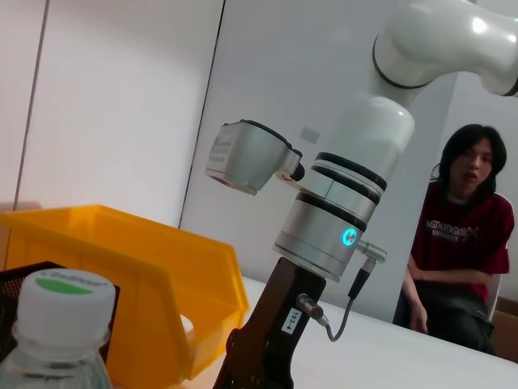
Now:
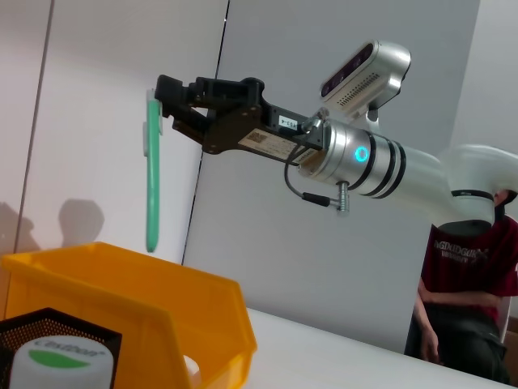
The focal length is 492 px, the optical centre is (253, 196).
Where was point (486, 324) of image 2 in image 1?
[474, 302]
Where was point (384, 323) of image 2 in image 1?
[373, 293]
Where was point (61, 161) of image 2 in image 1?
[61, 122]
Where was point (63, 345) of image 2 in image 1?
[68, 276]
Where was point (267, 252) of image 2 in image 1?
[262, 222]
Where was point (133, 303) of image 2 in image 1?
[131, 259]
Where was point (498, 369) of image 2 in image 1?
[484, 345]
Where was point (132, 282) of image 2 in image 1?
[129, 243]
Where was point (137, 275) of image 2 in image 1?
[134, 236]
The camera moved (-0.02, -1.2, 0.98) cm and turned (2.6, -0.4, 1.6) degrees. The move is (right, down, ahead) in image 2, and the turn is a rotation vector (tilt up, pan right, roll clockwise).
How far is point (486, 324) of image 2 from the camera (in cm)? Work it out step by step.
Same point in image 1: (474, 302)
Lens distortion: small
With the camera's turn undone = (474, 302) rotated by (-2.6, 0.4, -1.6) degrees = (484, 320)
Shift in y = 320 - 324 = -4 px, too small to triangulate
Estimated depth: about 168.2 cm
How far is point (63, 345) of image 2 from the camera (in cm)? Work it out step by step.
Same point in image 1: (68, 276)
Lens distortion: small
With the camera's turn undone = (68, 276) rotated by (-2.6, 0.4, -1.6) degrees = (73, 304)
Shift in y = 304 - 345 = -41 px
Pixels from centre = 304 - 196 = 108 px
Depth = (focal length * move down - pixels from centre * move ahead) / shift = (492 * (-1.2) - 108 * 0.98) / (-41) = (-590.4 - 105.84) / (-41) = -696.24 / (-41) = 17.0 cm
